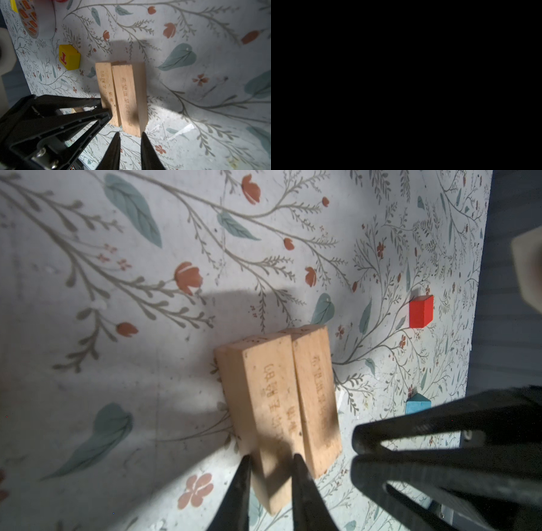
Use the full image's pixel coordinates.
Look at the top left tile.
| gripper lateral delta to the yellow block at (69, 57) (mm) | 94 left |
| the yellow block at (69, 57) offset above or below gripper aim (wrist camera) (mm) | 53 up |
